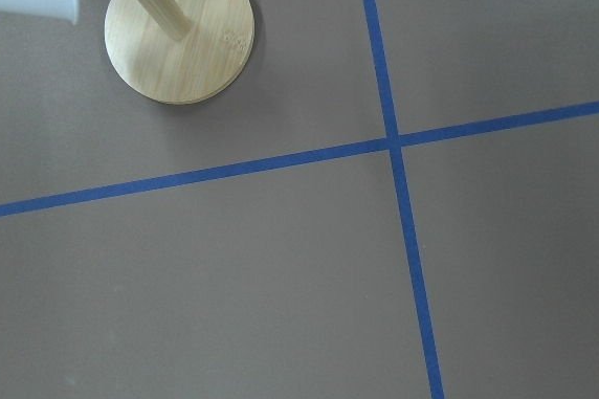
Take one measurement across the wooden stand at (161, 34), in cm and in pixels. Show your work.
True span ≈ 12.5 cm
Endpoints: (105, 34), (252, 34)
Span in pixels = 252 - 105 = 147 px
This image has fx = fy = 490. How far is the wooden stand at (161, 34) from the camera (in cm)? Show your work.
Depth = focal length × true span / span in pixels = 490 × 12.5 / 147 = 41.7 cm
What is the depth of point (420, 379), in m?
0.40
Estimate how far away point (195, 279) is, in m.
0.41
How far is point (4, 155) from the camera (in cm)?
42.4
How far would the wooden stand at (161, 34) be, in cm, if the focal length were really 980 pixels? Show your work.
Depth = focal length × true span / span in pixels = 980 × 12.5 / 147 = 83.3 cm
